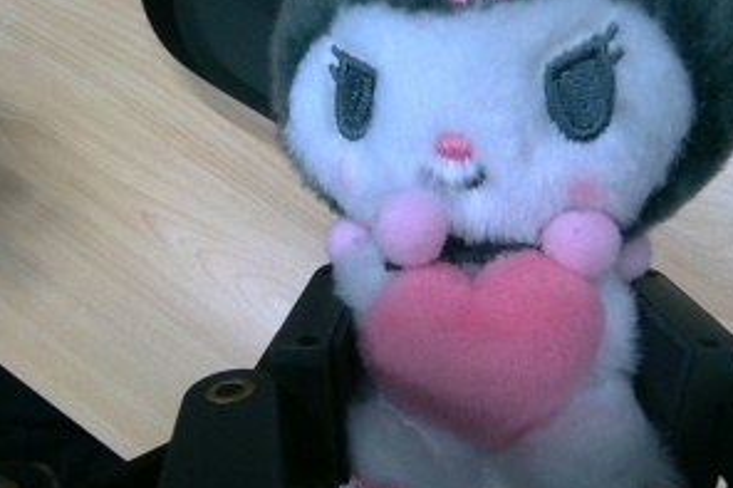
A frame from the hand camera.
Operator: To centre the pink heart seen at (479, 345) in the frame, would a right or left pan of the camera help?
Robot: right
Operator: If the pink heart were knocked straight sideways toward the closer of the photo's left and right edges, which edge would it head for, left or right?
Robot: right
